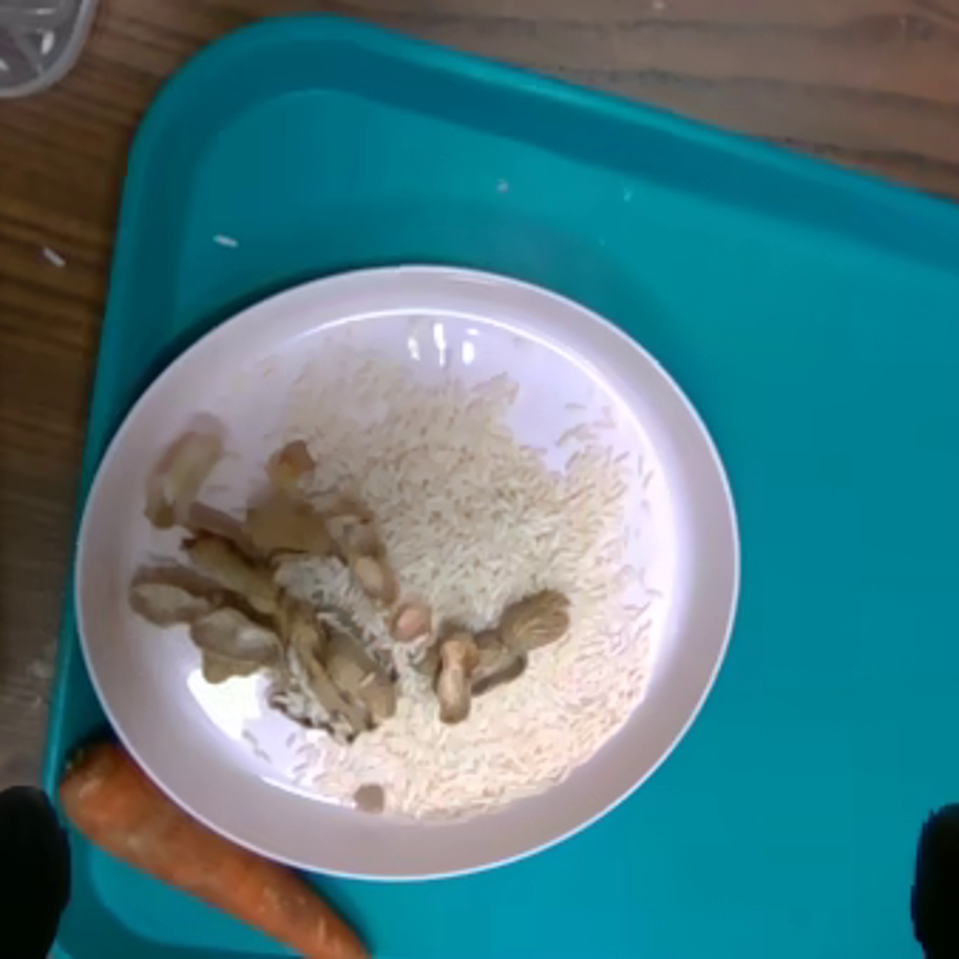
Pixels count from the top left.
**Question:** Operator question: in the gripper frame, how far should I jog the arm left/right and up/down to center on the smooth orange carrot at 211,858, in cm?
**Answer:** Left by 8.3 cm / down by 13.9 cm

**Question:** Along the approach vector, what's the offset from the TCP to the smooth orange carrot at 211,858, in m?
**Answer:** 0.128 m

